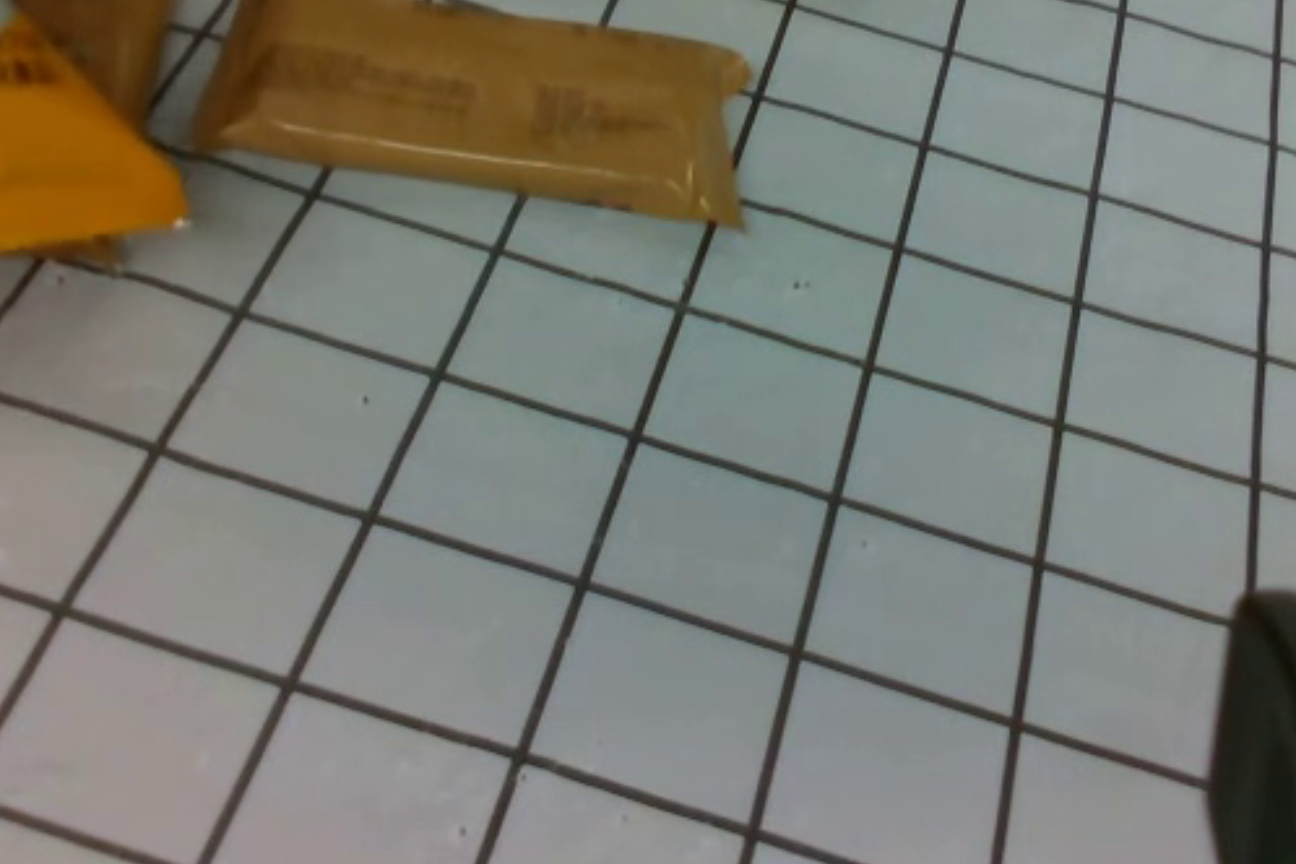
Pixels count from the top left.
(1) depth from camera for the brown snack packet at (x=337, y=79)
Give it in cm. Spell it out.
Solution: thirty-nine centimetres
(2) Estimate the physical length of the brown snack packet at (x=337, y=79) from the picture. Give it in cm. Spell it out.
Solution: thirteen centimetres
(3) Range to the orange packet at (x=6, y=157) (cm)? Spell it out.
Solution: thirty-one centimetres
